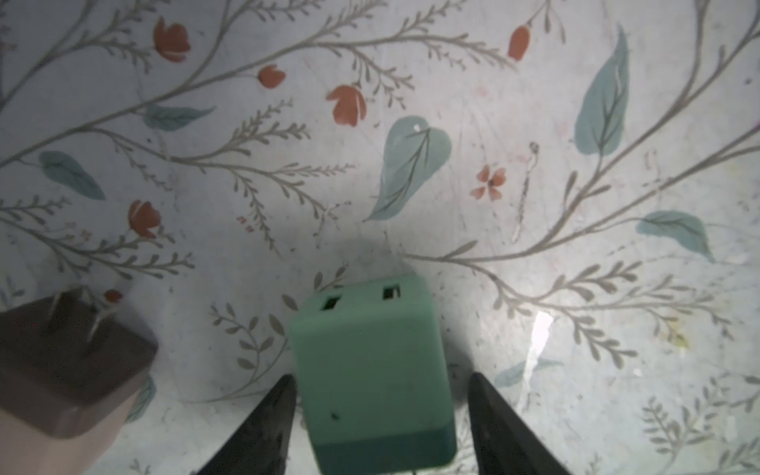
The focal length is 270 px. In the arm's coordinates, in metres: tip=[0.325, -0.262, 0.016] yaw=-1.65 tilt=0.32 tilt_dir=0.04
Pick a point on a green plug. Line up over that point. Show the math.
Green plug: pixel (370, 362)
Where the gripper would land: (378, 391)
Offset right in the picture ≈ -0.001 m
Offset up in the picture ≈ 0.025 m
Picture right, in the arm's axes = (cos(yaw), sin(yaw)) = (cos(-1.65), sin(-1.65)) = (-0.079, -0.997)
Picture up, in the arm's axes = (-sin(yaw), cos(yaw)) = (0.997, -0.079)
Move = offset right · picture right + offset up · picture up = -0.001 · (-0.079, -0.997) + 0.025 · (0.997, -0.079) = (0.025, -0.001) m
New position = tip + move = (0.325, -0.262) + (0.025, -0.001) = (0.350, -0.263) m
Length of the move = √(0.025² + (-0.001)²) = 0.025 m
Lined up already (within 0.02 m)? 0.025 ≥ 0.02, so no
